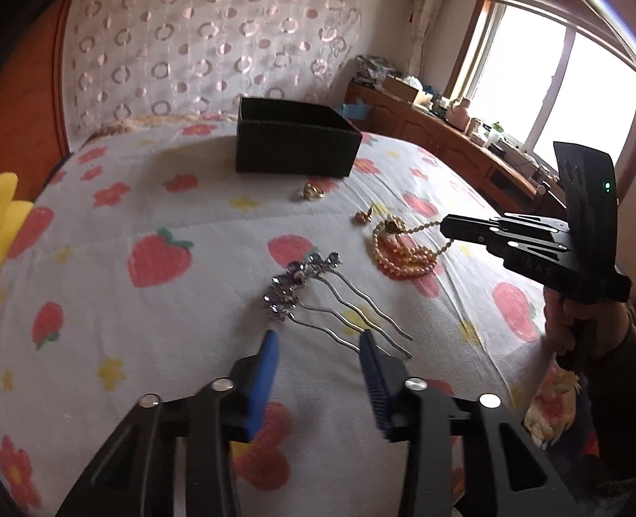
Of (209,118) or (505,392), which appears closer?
(505,392)

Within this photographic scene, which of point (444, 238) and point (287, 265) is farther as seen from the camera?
point (444, 238)

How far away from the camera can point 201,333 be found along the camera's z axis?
4.82 inches

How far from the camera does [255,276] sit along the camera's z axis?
15.9cm

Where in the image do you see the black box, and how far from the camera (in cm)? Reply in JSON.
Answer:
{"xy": [295, 145], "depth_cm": 23.4}

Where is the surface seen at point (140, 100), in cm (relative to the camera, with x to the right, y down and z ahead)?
(-133.4, -121.9, 127.9)

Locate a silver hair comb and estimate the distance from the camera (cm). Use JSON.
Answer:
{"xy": [285, 292], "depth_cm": 14.8}

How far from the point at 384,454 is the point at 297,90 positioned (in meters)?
2.284

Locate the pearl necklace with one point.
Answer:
[402, 256]

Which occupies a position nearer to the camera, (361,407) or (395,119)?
(361,407)

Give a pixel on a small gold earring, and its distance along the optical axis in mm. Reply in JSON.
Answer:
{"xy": [361, 216], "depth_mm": 226}

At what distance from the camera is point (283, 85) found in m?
1.721

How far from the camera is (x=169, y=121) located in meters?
0.982

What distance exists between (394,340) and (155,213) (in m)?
0.206

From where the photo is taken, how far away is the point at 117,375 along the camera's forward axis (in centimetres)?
9.0

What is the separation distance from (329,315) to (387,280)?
0.058 meters

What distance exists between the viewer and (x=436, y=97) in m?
1.561

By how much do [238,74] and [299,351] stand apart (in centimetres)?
212.4

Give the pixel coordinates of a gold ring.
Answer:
[313,191]

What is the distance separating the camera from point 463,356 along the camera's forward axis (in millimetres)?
149

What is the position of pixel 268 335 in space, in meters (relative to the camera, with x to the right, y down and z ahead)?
(-0.022, 0.034, 0.108)

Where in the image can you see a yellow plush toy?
[7, 223]

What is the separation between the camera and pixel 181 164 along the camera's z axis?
237 millimetres
